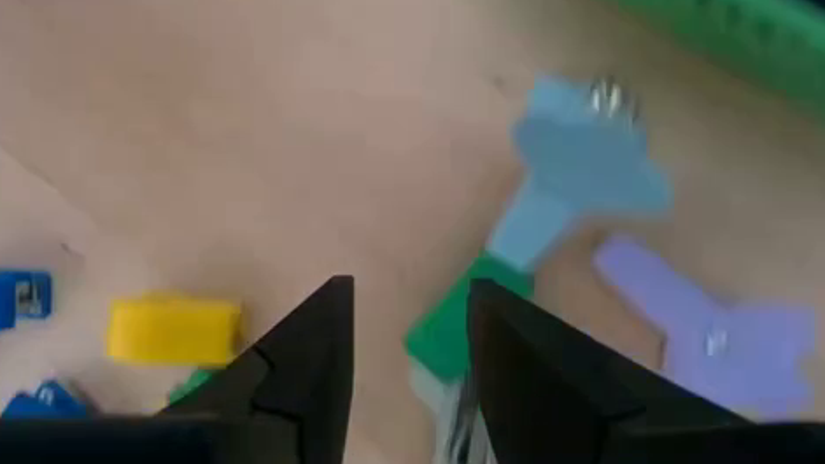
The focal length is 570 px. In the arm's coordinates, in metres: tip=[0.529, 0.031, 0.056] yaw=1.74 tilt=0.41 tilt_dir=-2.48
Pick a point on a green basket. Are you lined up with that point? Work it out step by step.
Green basket: pixel (799, 49)
Where the gripper would land: (441, 269)
Gap right in the image ≈ 0.076 m
Gap up in the image ≈ 0.051 m
Image right, in the arm's axes = (cos(yaw), sin(yaw)) = (cos(1.74), sin(1.74)) = (-0.168, 0.986)
Image up, in the arm's axes = (-sin(yaw), cos(yaw)) = (-0.986, -0.168)
Move = gap right · image right + gap up · image up = 0.076 · (-0.168, 0.986) + 0.051 · (-0.986, -0.168) = (-0.063, 0.066) m
New position = tip + move = (0.529, 0.031) + (-0.063, 0.066) = (0.466, 0.097) m
Length of the move = √((-0.063)² + 0.066²) = 0.091 m
Lined up (within 0.02 m)? 0.091 ≥ 0.02, so no
